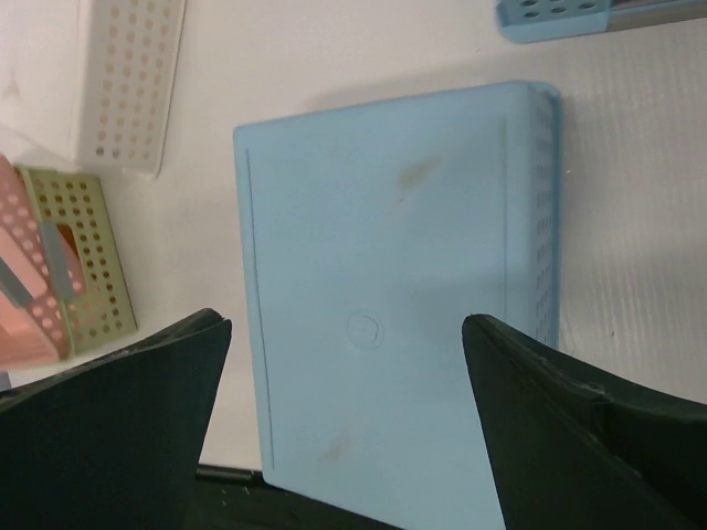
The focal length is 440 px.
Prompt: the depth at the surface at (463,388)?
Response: About 244 millimeters.

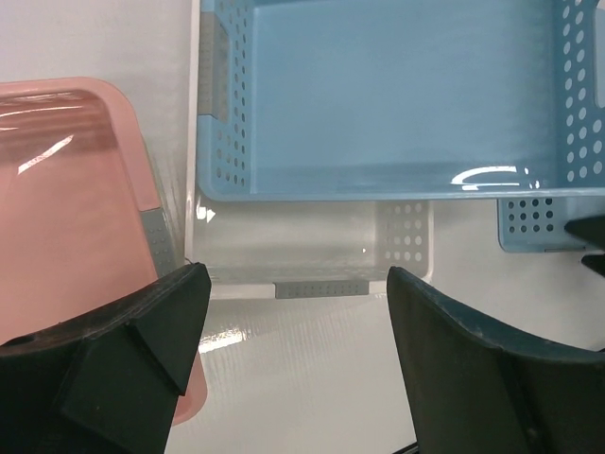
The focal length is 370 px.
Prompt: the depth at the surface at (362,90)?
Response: About 329 millimeters.

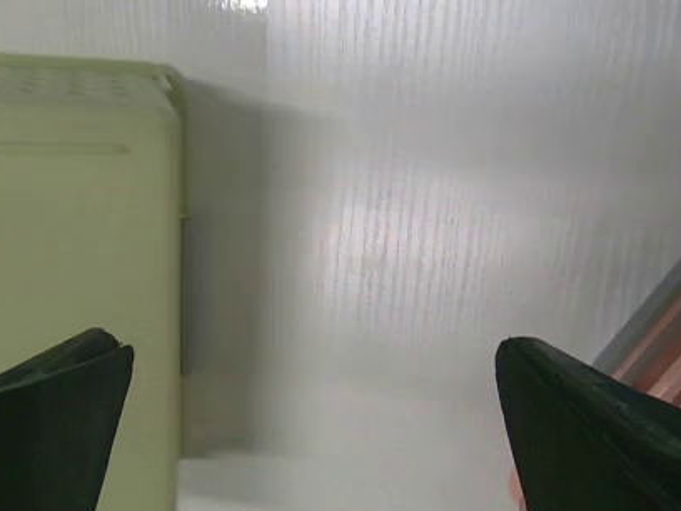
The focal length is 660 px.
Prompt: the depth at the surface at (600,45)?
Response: About 230 millimeters.

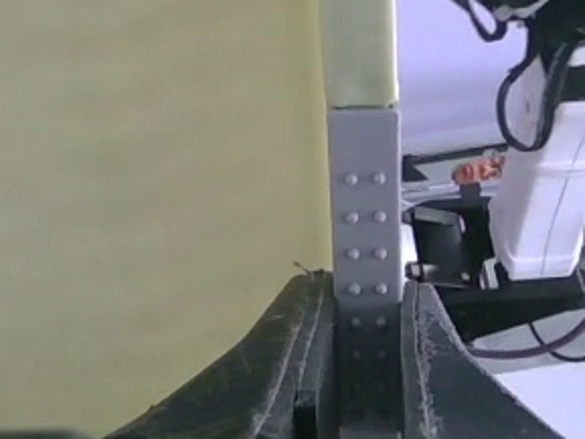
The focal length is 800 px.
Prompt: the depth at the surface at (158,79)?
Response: About 195 millimeters.

